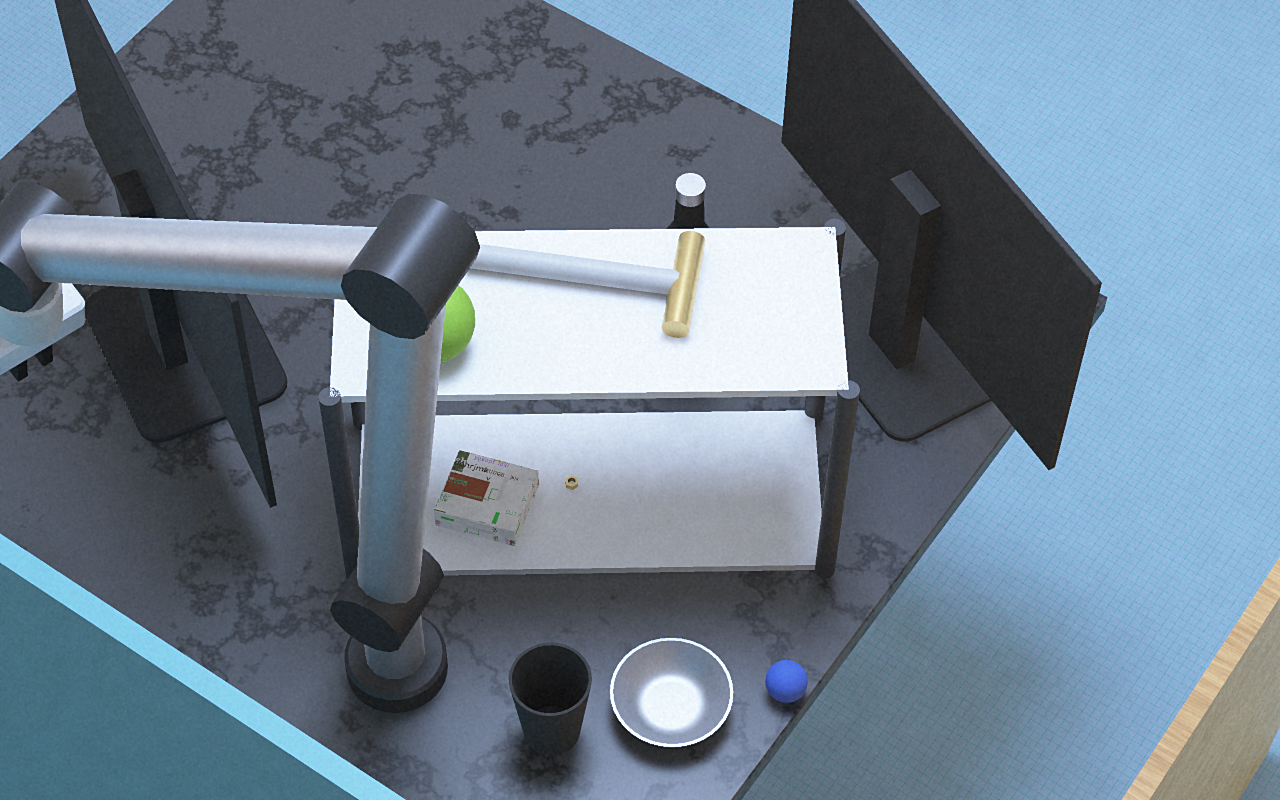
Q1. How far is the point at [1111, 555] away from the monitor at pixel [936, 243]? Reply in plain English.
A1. Roughly 1.03 m.

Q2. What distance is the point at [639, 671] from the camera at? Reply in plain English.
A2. 2.69 m from the camera.

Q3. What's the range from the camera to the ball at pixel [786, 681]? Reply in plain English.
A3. The camera is 2.66 m from the ball at pixel [786, 681].

